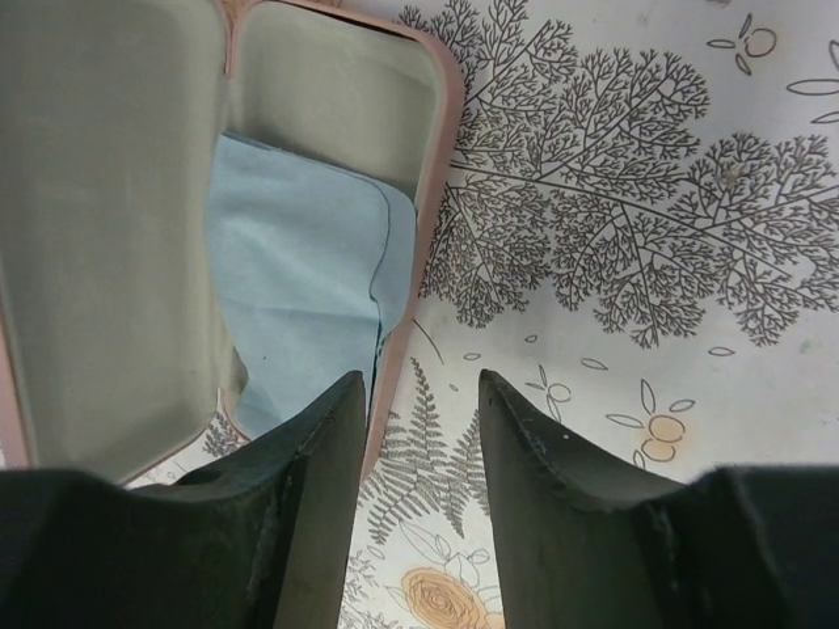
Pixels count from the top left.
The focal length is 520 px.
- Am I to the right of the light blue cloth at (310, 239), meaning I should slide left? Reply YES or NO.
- YES
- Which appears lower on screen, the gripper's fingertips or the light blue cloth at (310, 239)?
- The gripper's fingertips are lower in the image.
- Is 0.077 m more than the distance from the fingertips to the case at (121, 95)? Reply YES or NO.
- NO
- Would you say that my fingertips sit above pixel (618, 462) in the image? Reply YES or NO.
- YES.
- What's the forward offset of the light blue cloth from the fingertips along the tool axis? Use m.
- I'd say 0.041 m.
